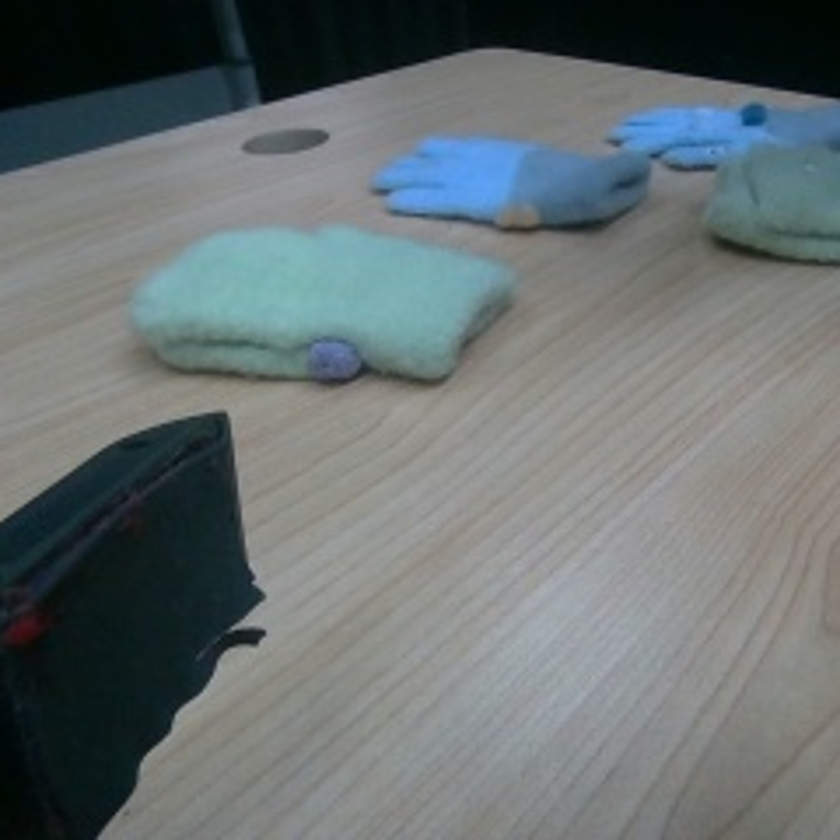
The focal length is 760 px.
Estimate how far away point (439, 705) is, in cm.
14.3
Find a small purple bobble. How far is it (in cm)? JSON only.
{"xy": [334, 362], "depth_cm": 22.6}
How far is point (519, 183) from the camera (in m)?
0.329
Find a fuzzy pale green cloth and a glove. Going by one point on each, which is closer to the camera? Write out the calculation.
Fuzzy pale green cloth: at (274, 288), depth ≈ 23.9 cm
Glove: at (516, 183), depth ≈ 33.0 cm
Depths: 23.9 < 33.0
Answer: fuzzy pale green cloth
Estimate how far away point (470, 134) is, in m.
0.428
